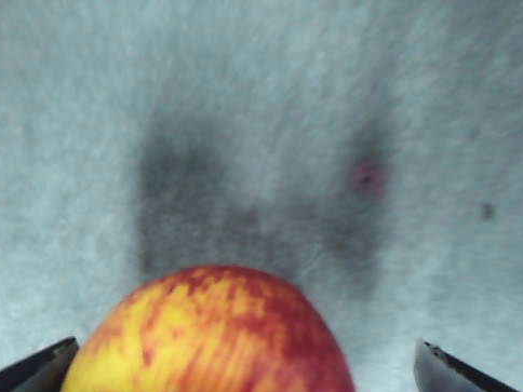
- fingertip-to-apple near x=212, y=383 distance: 4 centimeters
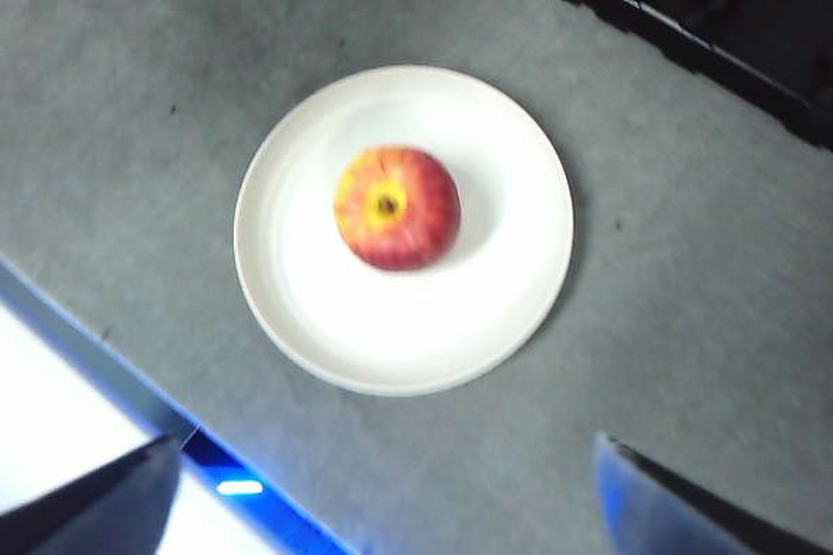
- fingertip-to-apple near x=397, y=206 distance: 22 centimeters
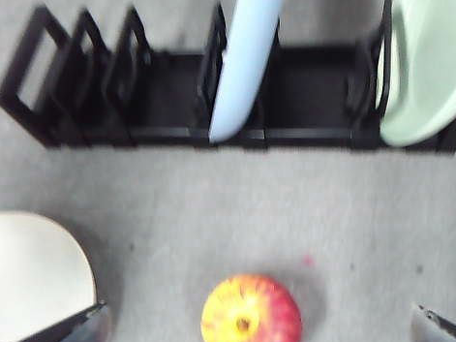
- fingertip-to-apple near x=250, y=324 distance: 16 centimeters
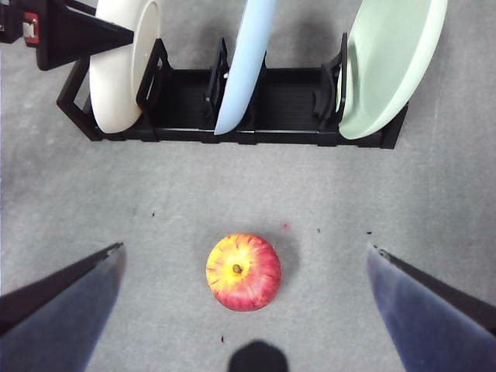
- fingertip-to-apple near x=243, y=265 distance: 19 centimeters
